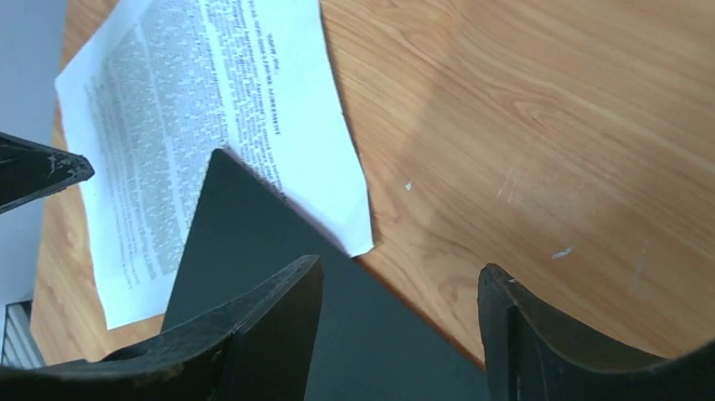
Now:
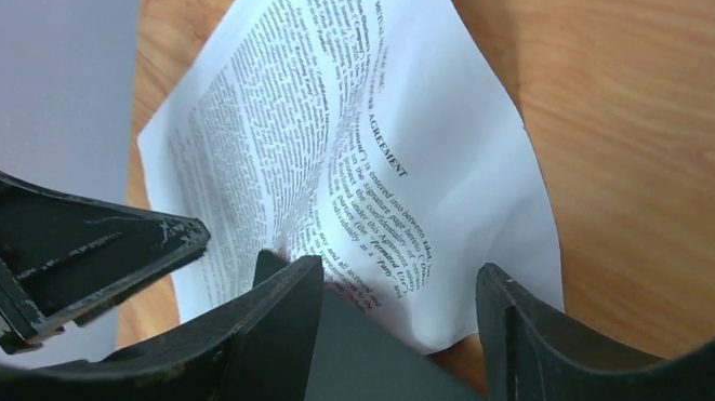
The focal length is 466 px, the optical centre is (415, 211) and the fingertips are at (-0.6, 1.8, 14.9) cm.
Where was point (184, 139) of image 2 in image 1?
[99, 85]
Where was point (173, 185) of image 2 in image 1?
[89, 126]
